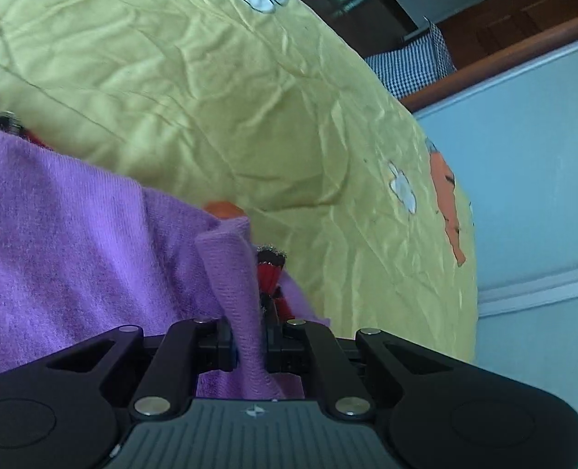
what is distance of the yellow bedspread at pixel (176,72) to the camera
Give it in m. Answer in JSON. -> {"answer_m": 0.202}
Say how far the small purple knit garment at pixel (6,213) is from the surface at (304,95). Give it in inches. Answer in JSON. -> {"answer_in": 9.9}
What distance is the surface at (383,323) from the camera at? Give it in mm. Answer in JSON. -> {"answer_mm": 295}
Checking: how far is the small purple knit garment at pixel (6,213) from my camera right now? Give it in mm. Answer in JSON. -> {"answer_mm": 109}
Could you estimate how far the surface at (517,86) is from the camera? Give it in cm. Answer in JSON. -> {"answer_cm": 89.8}
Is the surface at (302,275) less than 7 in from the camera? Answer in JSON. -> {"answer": false}
